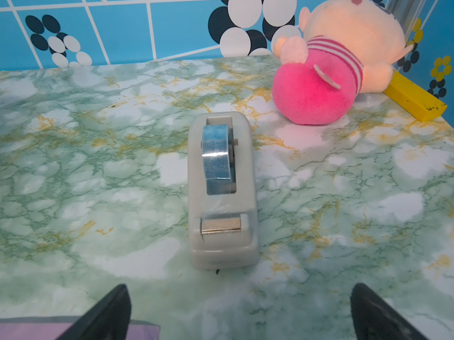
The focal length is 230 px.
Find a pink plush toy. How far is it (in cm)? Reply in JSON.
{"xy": [336, 70], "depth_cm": 21.0}
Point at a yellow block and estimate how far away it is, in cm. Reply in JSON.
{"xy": [414, 101], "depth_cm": 26.1}
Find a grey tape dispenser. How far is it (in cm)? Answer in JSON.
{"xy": [222, 194], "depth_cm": 16.8}
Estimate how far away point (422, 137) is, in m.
0.24
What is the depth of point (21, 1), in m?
0.34
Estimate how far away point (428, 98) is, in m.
0.27
